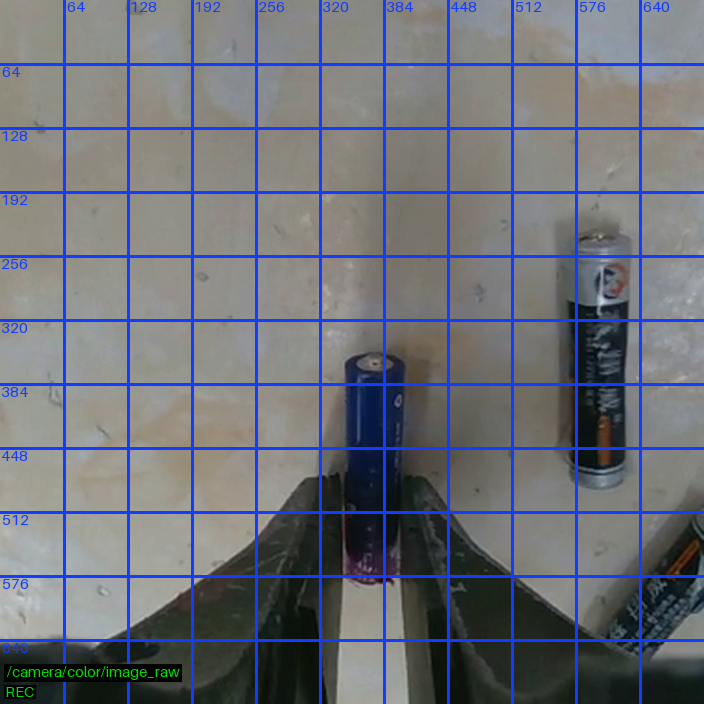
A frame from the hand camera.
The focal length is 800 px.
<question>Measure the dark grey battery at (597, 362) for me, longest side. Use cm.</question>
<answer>4.3 cm</answer>
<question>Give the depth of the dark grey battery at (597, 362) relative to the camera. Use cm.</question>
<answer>12.7 cm</answer>
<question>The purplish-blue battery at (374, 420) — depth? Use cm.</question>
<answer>13.7 cm</answer>
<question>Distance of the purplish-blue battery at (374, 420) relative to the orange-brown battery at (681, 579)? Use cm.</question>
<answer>6.1 cm</answer>
